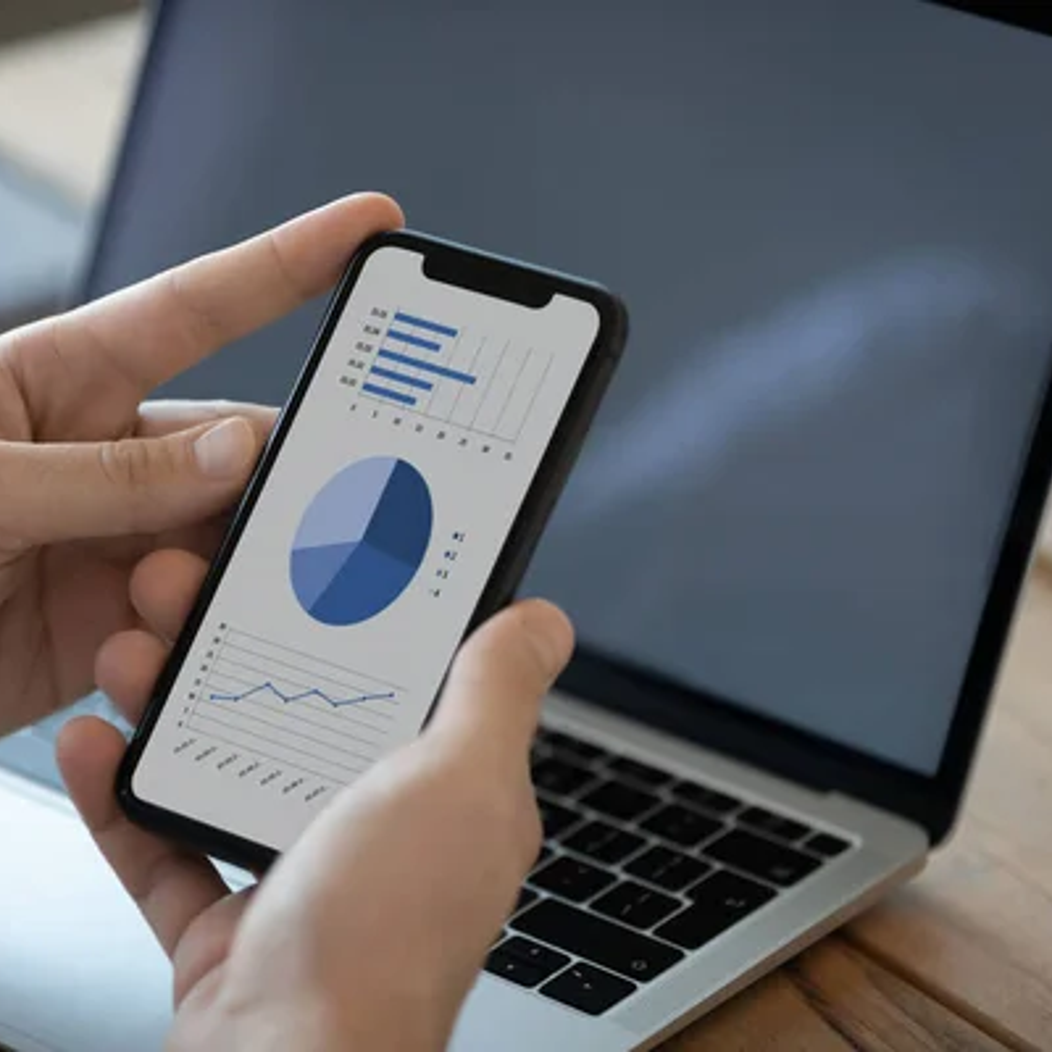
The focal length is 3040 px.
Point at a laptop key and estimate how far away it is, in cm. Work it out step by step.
Pixel: (598, 940)
Opposite edges: (522, 916), (674, 963)
Size in the image = sqrt((674 - 522)^2 + (963 - 916)^2) = 159 px
True size ≈ 3.8 cm
Depth = focal length * true size / size in the image = 3040 * 3.8 / 159 = 72.7 cm
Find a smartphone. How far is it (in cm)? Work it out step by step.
Pixel: (372, 537)
Opposite edges: (188, 842), (529, 269)
Size in the image = sqrt((529 - 188)^2 + (842 - 269)^2) = 667 px
True size ≈ 15.5 cm
Depth = focal length * true size / size in the image = 3040 * 15.5 / 667 = 70.6 cm
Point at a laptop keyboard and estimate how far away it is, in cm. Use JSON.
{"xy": [600, 861], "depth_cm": 74.8}
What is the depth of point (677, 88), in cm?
79.2
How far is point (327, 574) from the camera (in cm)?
71.0
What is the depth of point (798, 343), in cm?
77.9
